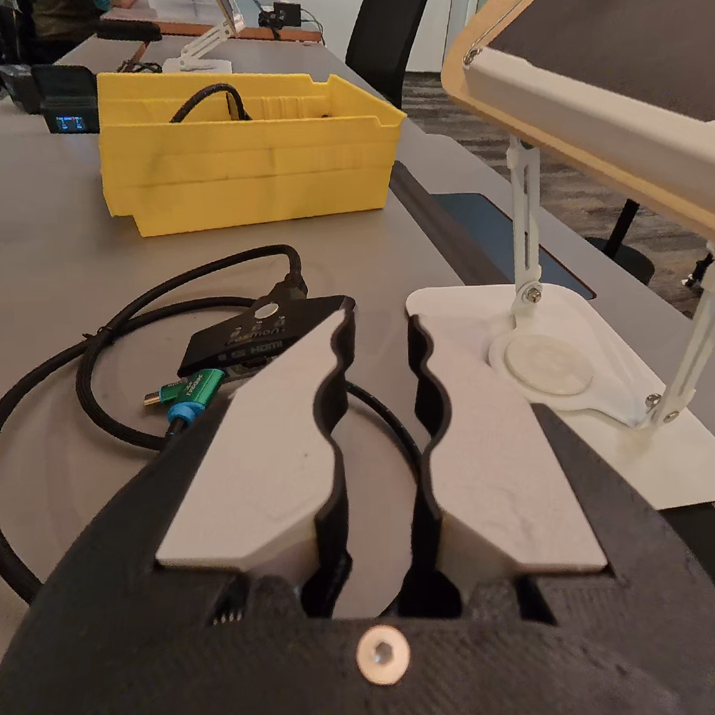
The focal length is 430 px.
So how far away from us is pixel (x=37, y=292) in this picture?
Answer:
About 14.2in
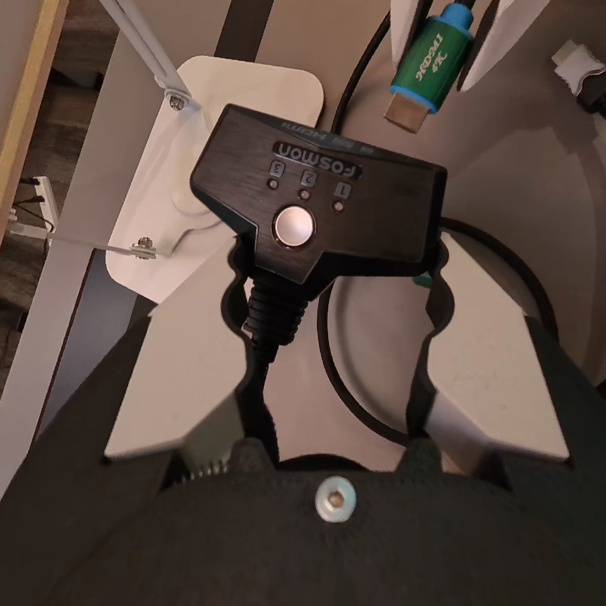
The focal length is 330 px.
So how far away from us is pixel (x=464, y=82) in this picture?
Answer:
About 4.1in
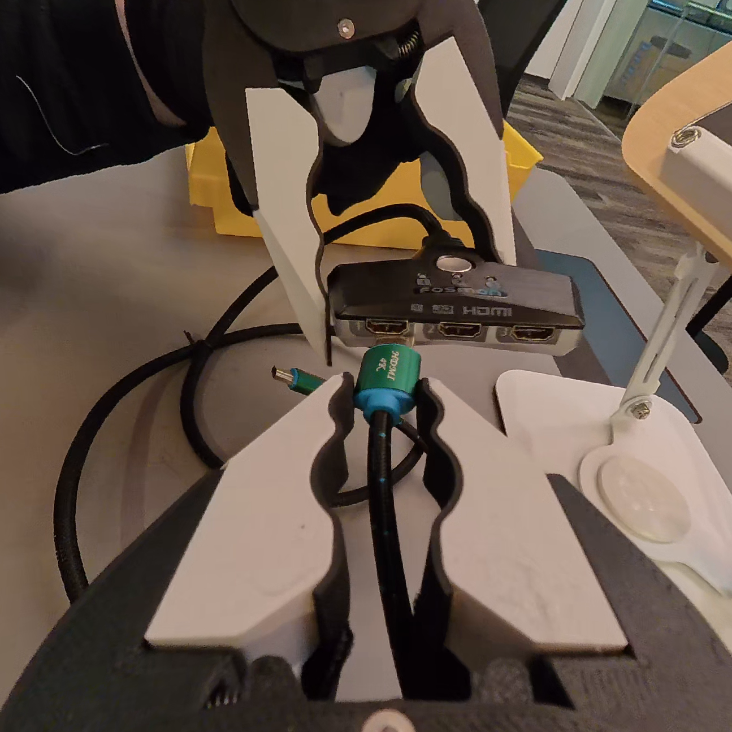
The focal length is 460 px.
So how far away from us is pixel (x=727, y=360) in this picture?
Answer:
About 65.7in
